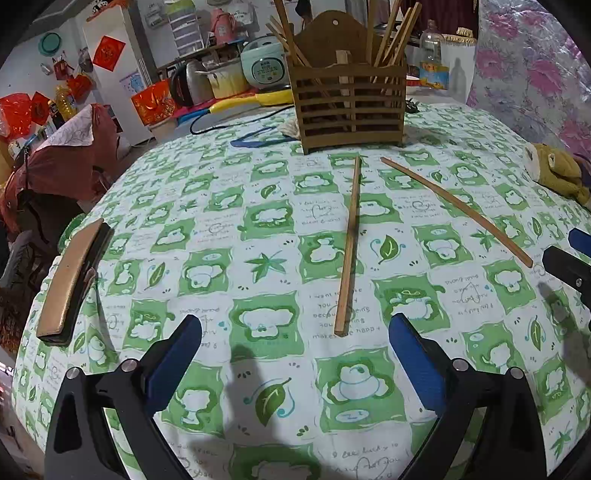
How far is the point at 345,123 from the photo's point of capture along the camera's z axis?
0.264 metres

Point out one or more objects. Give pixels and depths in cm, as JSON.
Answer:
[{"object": "blue strap", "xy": [243, 144], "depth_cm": 32.9}, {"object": "wooden slatted holder", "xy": [348, 107], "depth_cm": 25.1}]

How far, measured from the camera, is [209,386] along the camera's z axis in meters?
0.107

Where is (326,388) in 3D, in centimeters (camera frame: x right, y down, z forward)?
(1.6, 7.7, 10.2)

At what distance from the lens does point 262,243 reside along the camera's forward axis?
0.600 feet

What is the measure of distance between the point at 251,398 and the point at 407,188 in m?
0.222

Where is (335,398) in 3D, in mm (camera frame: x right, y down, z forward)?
(20, 80, 97)

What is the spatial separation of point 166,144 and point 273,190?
0.456 m

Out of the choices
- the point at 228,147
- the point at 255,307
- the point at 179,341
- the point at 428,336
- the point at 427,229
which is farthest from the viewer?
the point at 228,147

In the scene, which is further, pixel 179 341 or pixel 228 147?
pixel 228 147

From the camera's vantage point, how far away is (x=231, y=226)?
20.3 centimetres

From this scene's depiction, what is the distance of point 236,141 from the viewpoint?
0.335 m

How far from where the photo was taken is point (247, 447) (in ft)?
0.264

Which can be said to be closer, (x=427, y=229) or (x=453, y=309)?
(x=453, y=309)

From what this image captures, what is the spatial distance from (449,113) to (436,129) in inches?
6.21

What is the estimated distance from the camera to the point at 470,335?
0.105 meters

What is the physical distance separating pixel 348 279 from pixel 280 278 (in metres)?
0.046

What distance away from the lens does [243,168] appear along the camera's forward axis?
0.282 metres
